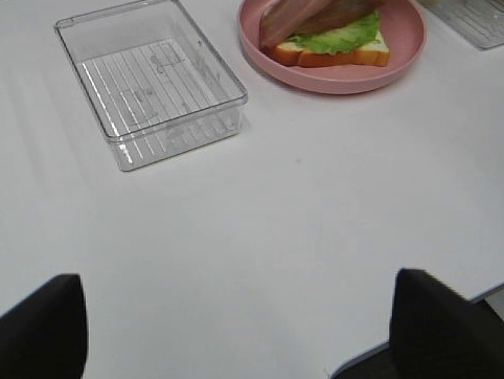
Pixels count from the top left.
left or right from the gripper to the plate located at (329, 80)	Right.
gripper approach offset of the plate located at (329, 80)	414 mm.
